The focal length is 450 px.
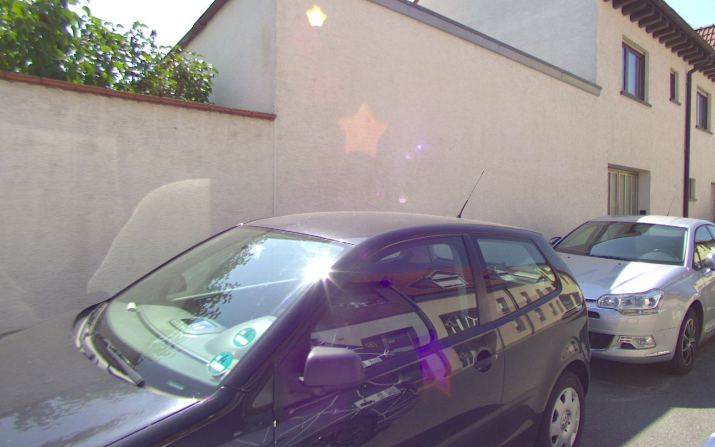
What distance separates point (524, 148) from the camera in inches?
291

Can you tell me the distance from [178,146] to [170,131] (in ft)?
0.44

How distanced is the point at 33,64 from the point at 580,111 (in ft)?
28.0

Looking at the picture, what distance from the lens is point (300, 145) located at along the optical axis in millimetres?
4695

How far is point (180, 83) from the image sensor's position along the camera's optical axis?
4.42m

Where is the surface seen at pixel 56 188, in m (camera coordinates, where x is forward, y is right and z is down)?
(3.34, -2.20, -0.25)

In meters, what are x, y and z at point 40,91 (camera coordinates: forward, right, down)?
(3.26, -2.28, -0.91)

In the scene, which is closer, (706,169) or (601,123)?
(601,123)

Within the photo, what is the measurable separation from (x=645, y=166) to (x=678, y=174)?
2542 mm

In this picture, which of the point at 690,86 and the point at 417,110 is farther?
the point at 690,86

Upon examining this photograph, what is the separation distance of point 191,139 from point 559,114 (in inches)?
261

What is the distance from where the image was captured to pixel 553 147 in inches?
314

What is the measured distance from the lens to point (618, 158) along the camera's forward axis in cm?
989

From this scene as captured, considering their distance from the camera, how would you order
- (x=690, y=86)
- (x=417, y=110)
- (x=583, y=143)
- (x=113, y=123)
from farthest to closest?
(x=690, y=86), (x=583, y=143), (x=417, y=110), (x=113, y=123)

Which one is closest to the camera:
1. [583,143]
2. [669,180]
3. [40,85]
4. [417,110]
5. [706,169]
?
[40,85]

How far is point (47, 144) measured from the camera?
3.32 meters

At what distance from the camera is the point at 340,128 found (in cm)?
503

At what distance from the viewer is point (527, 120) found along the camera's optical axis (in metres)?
7.42

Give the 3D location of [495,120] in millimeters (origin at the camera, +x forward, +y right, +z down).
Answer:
(6846, 2100, -1506)

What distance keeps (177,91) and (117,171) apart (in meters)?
1.20

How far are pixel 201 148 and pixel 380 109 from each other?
2.25 metres

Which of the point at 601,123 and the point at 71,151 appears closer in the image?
the point at 71,151

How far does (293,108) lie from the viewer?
15.2 feet
